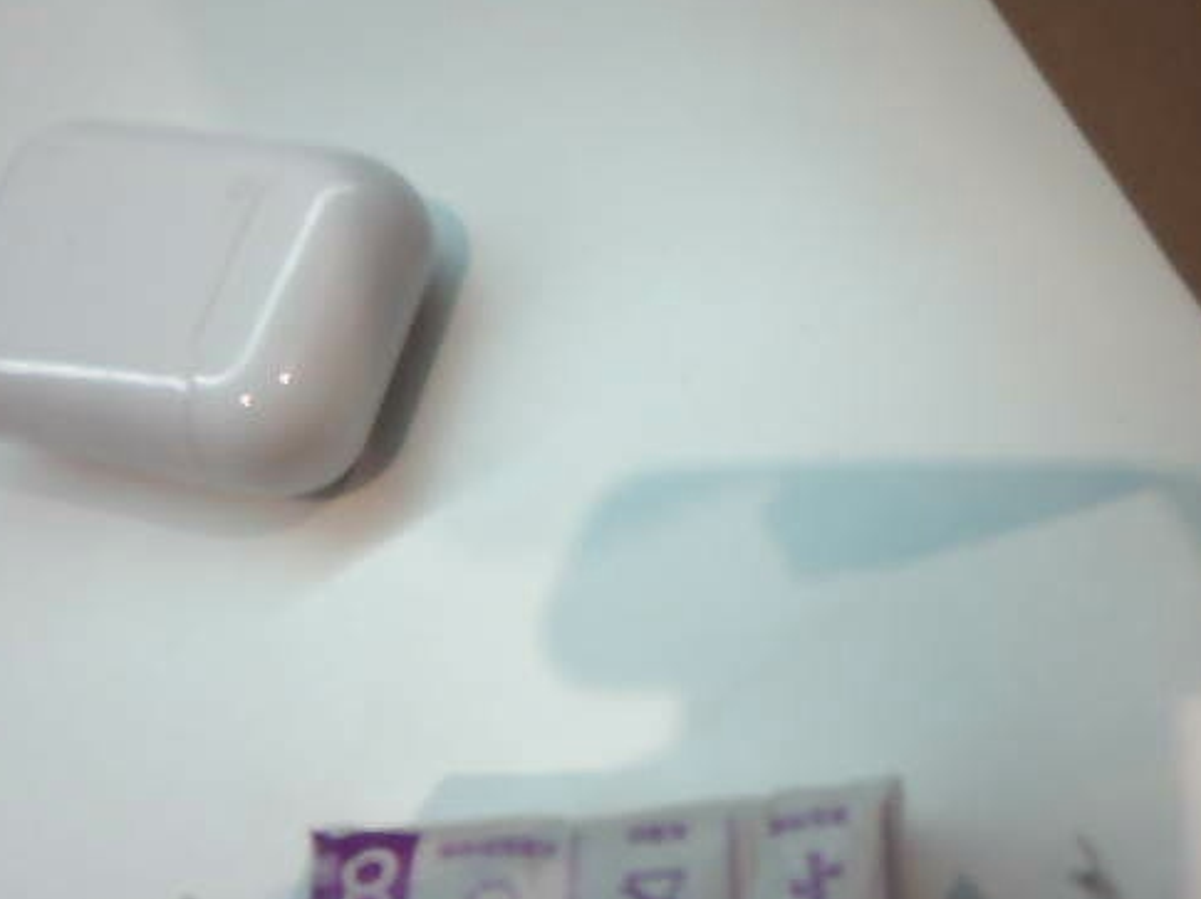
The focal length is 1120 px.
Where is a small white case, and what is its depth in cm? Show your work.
Position in the image: (177, 305)
Edges: (162, 481), (205, 134)
Apparent size = sqrt((205 - 162)^2 + (481 - 134)^2) = 350 px
Actual size ≈ 4.1 cm
Depth = focal length * actual size / apparent size = 1120 * 4.1 / 350 = 13.1 cm
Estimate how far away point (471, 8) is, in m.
0.163
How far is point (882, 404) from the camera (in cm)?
13.6
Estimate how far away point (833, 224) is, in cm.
14.5
